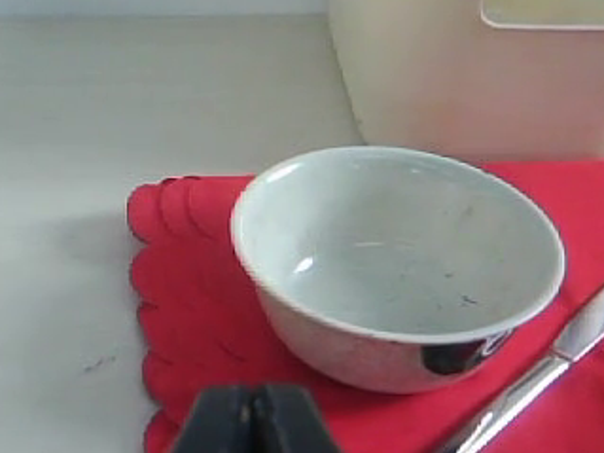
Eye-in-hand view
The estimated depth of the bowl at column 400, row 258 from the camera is 0.409 meters.
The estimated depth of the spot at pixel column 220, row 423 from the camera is 0.103 meters.
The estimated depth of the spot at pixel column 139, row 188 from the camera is 0.443 meters.
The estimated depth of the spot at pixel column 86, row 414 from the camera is 0.346 meters.
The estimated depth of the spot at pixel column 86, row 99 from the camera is 0.543 meters.
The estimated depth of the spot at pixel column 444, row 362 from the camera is 0.317 meters.
